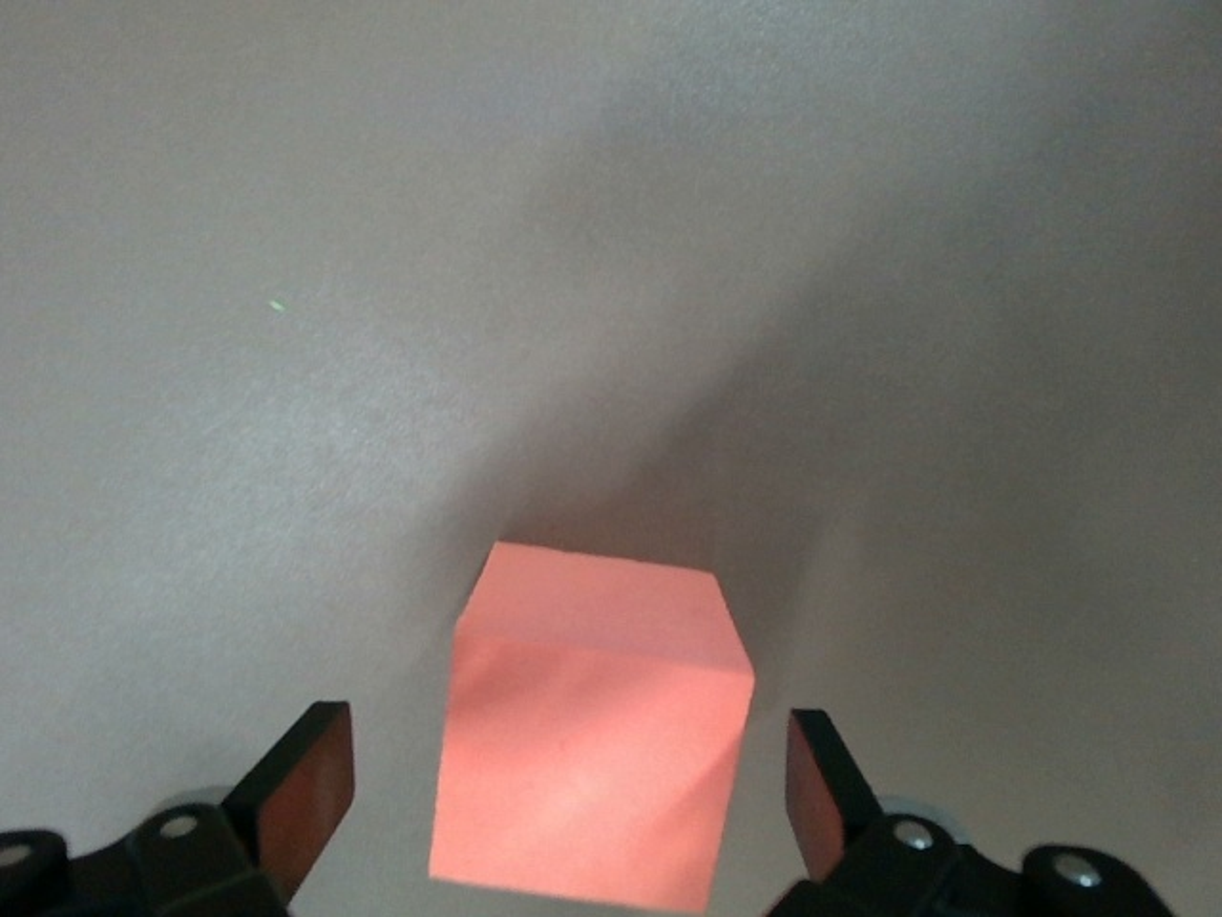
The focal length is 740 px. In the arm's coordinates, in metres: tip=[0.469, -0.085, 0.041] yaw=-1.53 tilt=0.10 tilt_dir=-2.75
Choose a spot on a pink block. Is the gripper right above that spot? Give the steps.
Pink block: pixel (604, 679)
Spot straight below the gripper: (570, 746)
Offset right in the picture ≈ 0.008 m
Offset up in the picture ≈ 0.021 m
Picture right, in the arm's axes = (cos(yaw), sin(yaw)) = (cos(-1.53), sin(-1.53)) = (0.041, -0.999)
Picture up, in the arm's axes = (-sin(yaw), cos(yaw)) = (0.999, 0.041)
Move = offset right × picture right + offset up × picture up = 0.008 × (0.041, -0.999) + 0.021 × (0.999, 0.041) = (0.021, -0.007) m
New position = tip + move = (0.469, -0.085) + (0.021, -0.007) = (0.490, -0.092) m
Length of the move = √(0.021² + (-0.007)²) = 0.022 m
Lined up (within 0.02 m)? 0.022 ≥ 0.02, so no
